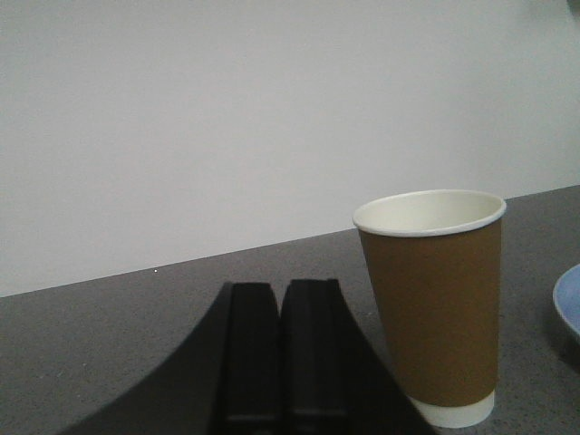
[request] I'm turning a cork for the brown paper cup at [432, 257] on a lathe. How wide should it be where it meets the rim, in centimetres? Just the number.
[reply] 8
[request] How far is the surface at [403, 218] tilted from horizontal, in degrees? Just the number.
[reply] 72
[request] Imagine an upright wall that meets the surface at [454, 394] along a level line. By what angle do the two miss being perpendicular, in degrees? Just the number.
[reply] 83
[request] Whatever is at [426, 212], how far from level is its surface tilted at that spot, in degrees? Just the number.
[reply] 74
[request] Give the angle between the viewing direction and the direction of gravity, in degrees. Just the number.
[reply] 75
